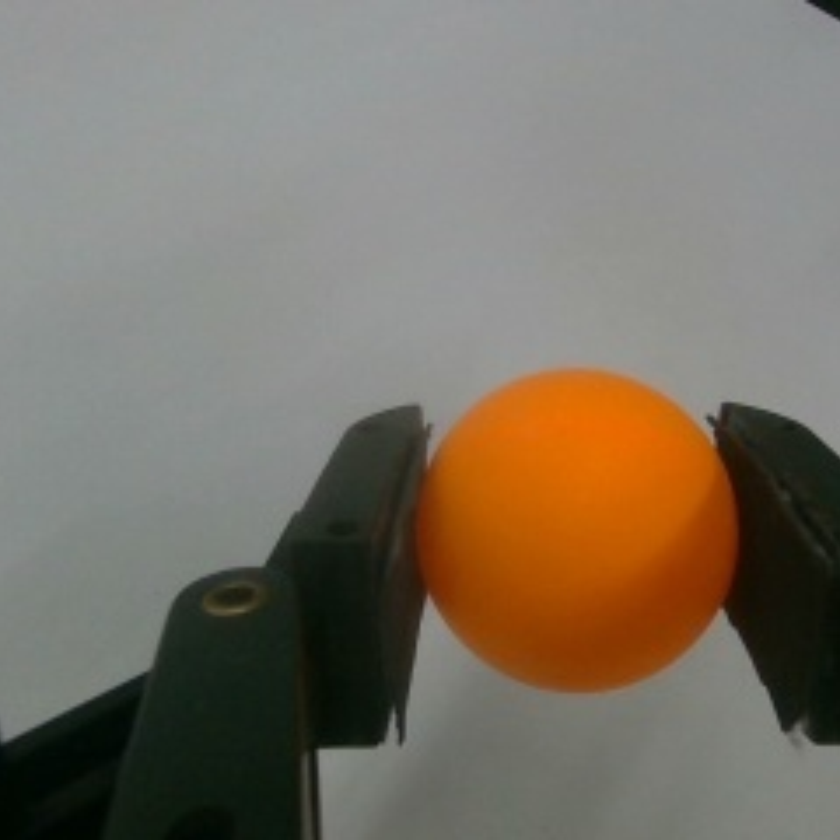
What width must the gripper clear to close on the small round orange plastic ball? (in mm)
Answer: 34
